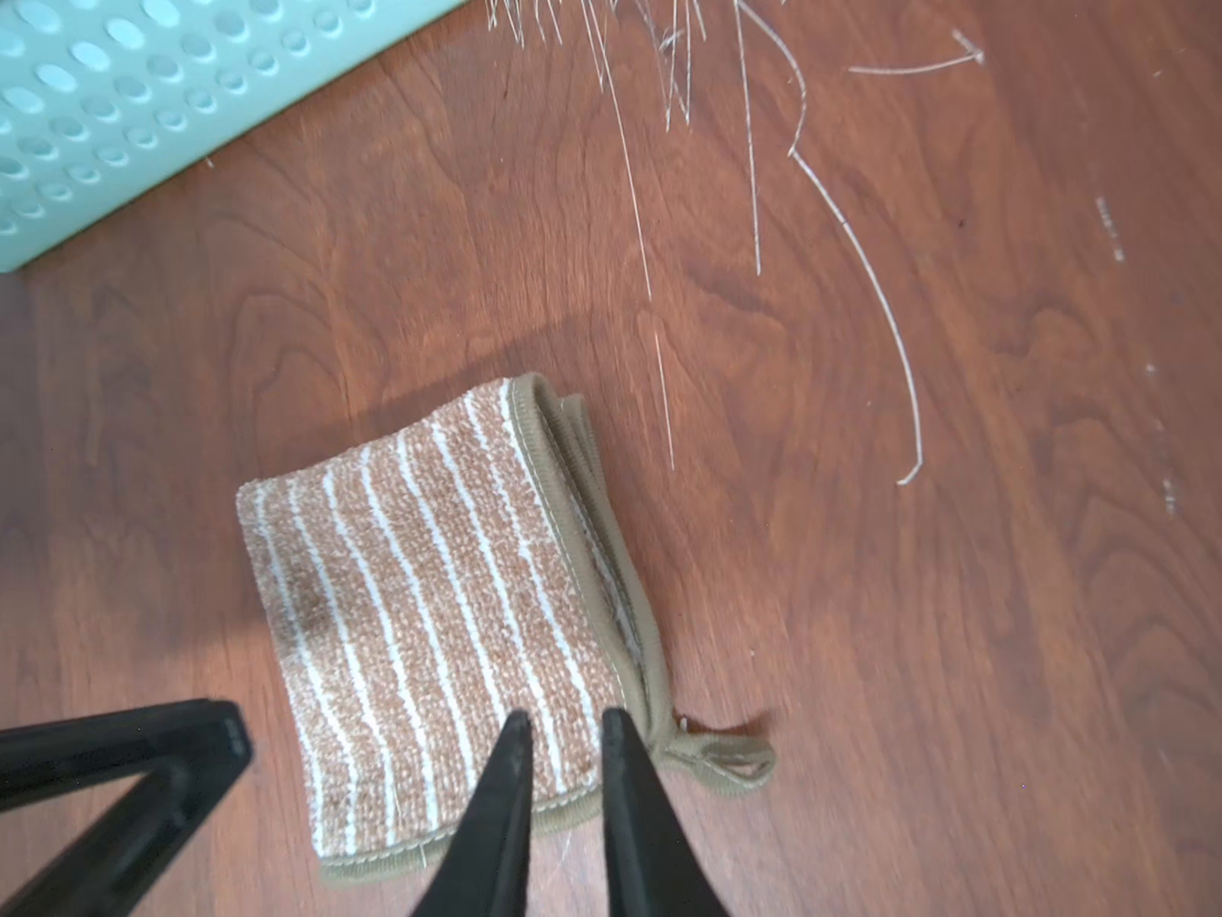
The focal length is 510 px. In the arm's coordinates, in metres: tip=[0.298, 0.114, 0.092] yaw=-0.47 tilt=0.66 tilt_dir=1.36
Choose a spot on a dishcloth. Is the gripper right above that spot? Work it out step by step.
Dishcloth: pixel (447, 581)
Where the gripper would land: (625, 661)
Offset right in the image ≈ -0.062 m
Offset up in the image ≈ 0.023 m
Image right, in the arm's axes = (cos(yaw), sin(yaw)) = (cos(-0.47), sin(-0.47)) = (0.892, -0.453)
Image up, in the arm's axes = (-sin(yaw), cos(yaw)) = (0.453, 0.892)
Move = offset right × image right + offset up × image up = -0.062 × (0.892, -0.453) + 0.023 × (0.453, 0.892) = (-0.045, 0.049) m
New position = tip + move = (0.298, 0.114) + (-0.045, 0.049) = (0.253, 0.163) m
Distance to move = √((-0.045)² + 0.049²) = 0.067 m
Lined up (within 0.02 m)? 0.067 ≥ 0.02, so no
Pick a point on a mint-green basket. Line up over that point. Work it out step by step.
Mint-green basket: pixel (35, 106)
Where the gripper would land: (625, 661)
Offset right in the image ≈ -0.205 m
Offset up in the image ≈ 0.178 m
Image right, in the arm's axes = (cos(yaw), sin(yaw)) = (cos(-0.47), sin(-0.47)) = (0.892, -0.453)
Image up, in the arm's axes = (-sin(yaw), cos(yaw)) = (0.453, 0.892)
Move = offset right × image right + offset up × image up = -0.205 × (0.892, -0.453) + 0.178 × (0.453, 0.892) = (-0.102, 0.252) m
New position = tip + move = (0.298, 0.114) + (-0.102, 0.252) = (0.196, 0.366) m
Distance to move = √((-0.102)² + 0.252²) = 0.272 m
Lined up before moving (within 0.02 m)? 0.272 ≥ 0.02, so no
